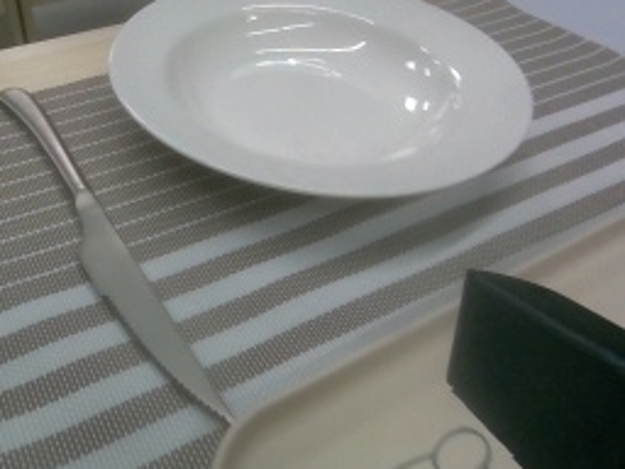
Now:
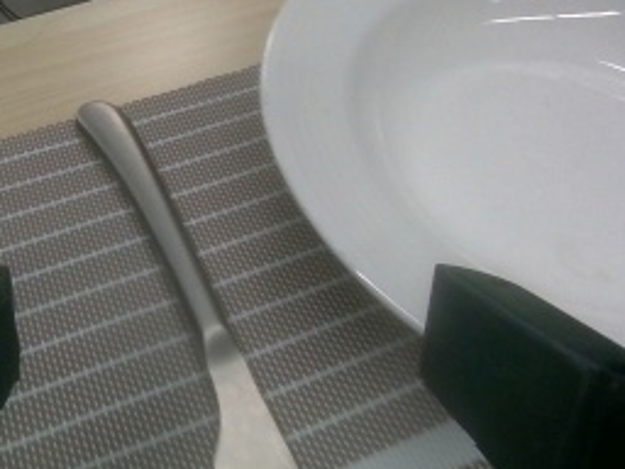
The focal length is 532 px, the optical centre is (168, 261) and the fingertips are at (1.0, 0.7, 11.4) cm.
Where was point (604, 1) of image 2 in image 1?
[303, 18]
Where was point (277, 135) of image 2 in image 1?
[122, 94]
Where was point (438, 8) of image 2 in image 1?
[216, 28]
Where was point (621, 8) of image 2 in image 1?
[312, 22]
